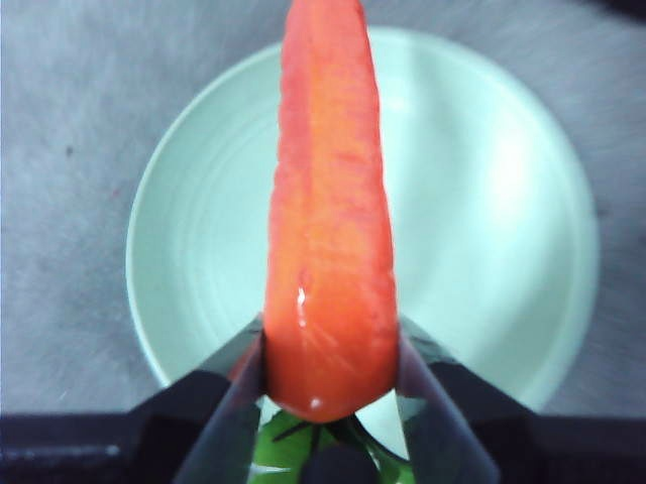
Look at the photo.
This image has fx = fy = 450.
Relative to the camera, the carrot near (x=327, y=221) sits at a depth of 0.117 m.
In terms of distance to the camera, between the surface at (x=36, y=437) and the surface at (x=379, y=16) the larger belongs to the surface at (x=379, y=16).
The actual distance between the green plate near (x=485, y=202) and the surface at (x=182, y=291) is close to 0.157 m.
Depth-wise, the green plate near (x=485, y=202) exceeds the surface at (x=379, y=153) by 0.085 m.
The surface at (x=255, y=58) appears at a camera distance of 0.257 m.
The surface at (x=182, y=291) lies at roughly 0.235 m from the camera.
